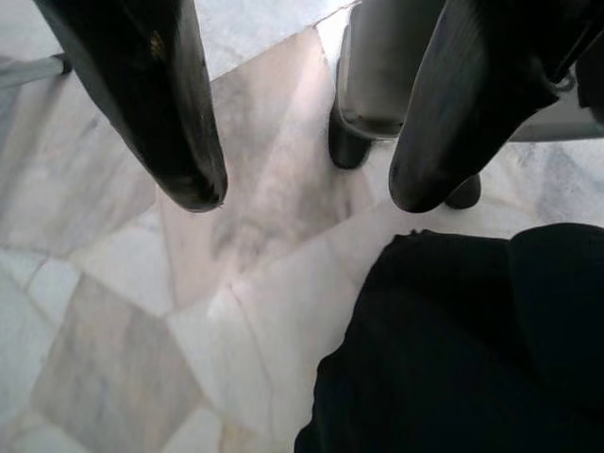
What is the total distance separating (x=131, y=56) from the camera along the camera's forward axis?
7.7cm

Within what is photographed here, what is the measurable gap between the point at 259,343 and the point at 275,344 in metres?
0.027

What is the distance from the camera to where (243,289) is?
0.621 metres

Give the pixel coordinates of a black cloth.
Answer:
(473, 349)

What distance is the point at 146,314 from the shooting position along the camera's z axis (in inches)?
24.59

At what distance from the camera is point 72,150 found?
2.037ft

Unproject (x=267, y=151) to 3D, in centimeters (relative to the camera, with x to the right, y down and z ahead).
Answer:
(-5.6, -13.2, 61.4)

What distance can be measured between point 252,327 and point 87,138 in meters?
0.418

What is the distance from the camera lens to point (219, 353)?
62.3 centimetres

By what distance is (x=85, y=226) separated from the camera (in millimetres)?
624

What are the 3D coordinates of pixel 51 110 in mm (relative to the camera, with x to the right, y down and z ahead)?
(-414, -201, 617)

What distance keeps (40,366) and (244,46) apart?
635mm

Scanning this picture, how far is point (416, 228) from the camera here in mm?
606

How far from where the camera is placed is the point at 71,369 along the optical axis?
62.7 centimetres

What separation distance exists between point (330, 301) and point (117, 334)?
0.361 meters
